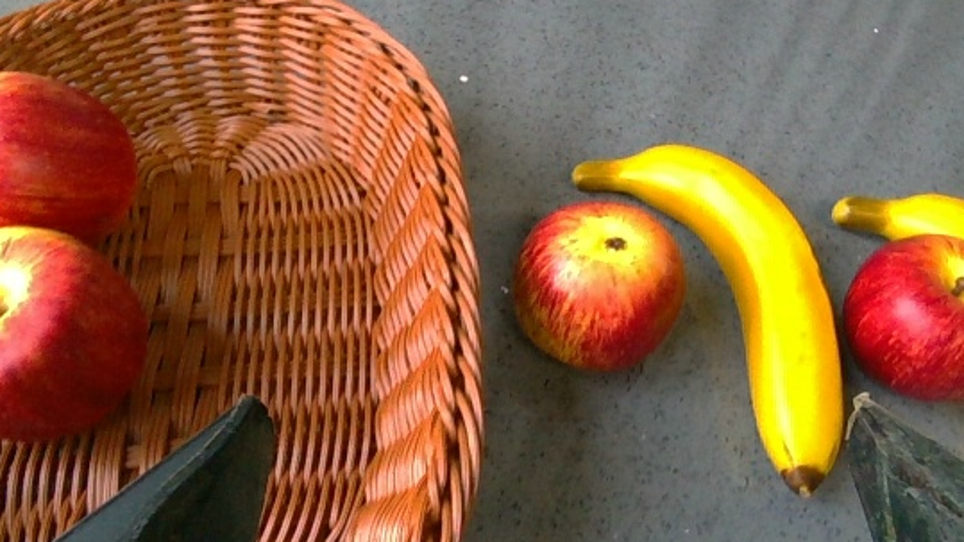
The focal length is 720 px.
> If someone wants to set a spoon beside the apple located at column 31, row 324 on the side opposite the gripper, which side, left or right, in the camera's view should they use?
Left
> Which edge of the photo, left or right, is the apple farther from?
Right
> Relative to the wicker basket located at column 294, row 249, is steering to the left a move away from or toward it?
Toward
